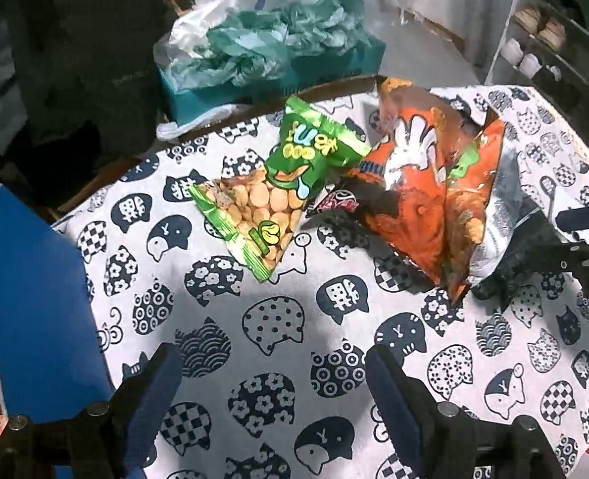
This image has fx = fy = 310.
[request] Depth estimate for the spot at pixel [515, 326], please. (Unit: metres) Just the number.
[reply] 0.197
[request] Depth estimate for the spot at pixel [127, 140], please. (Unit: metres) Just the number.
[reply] 0.320
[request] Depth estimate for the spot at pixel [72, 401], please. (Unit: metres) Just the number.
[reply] 0.115
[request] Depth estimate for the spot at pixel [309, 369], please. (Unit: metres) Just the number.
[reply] 0.178
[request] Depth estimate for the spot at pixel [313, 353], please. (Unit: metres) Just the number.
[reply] 0.183
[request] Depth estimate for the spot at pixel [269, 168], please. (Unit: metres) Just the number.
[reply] 0.199
